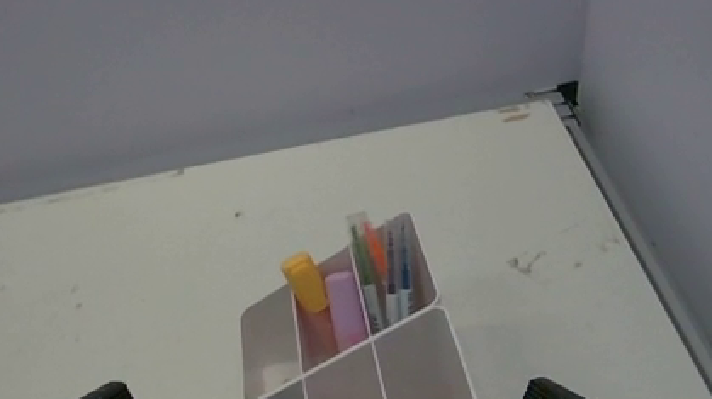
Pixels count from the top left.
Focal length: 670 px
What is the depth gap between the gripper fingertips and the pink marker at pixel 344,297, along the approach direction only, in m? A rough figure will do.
0.24 m forward.

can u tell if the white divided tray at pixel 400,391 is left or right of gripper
Right, judging by the image.

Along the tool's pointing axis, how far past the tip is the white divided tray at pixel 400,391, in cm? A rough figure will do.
Still 17 cm.

